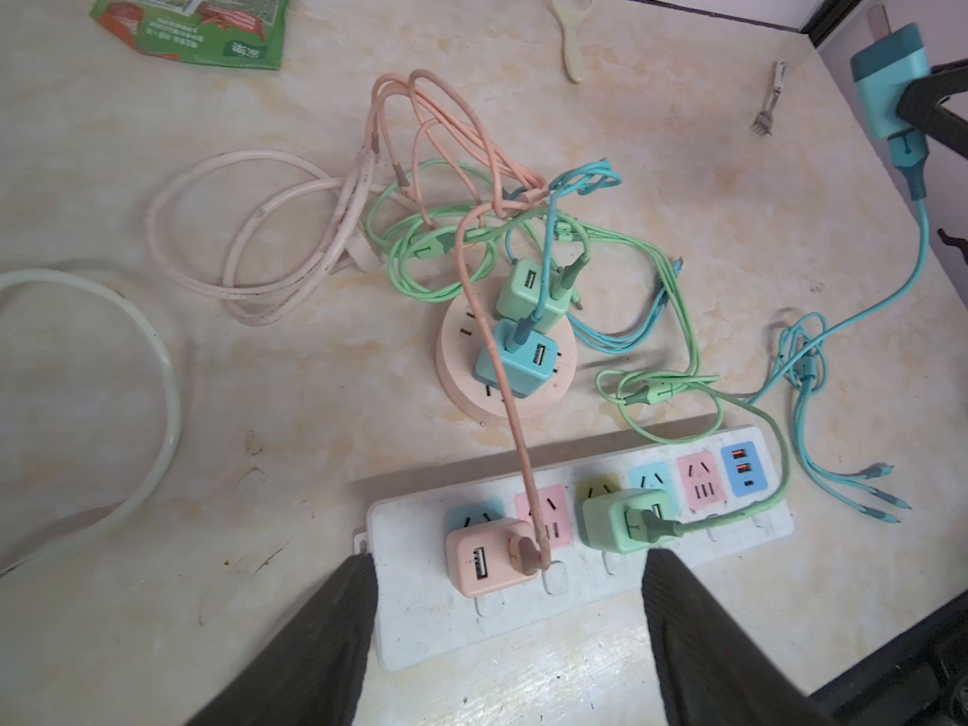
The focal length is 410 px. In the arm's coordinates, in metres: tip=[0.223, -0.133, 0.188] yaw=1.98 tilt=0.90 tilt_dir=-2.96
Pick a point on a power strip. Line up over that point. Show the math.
Power strip: pixel (422, 610)
Spot straight below the gripper: (432, 550)
Gap right in the picture ≈ -0.004 m
Gap up in the picture ≈ -0.028 m
Picture right, in the arm's axes = (cos(yaw), sin(yaw)) = (cos(1.98), sin(1.98)) = (-0.398, 0.917)
Picture up, in the arm's axes = (-sin(yaw), cos(yaw)) = (-0.917, -0.398)
Move = gap right · picture right + gap up · picture up = -0.004 · (-0.398, 0.917) + (-0.028) · (-0.917, -0.398) = (0.027, 0.007) m
Target = tip + move = (0.223, -0.133) + (0.027, 0.007) = (0.250, -0.126) m
Distance to move = √(0.027² + 0.007²) = 0.028 m
Lined up before the move (within 0.02 m)? 0.028 ≥ 0.02, so no
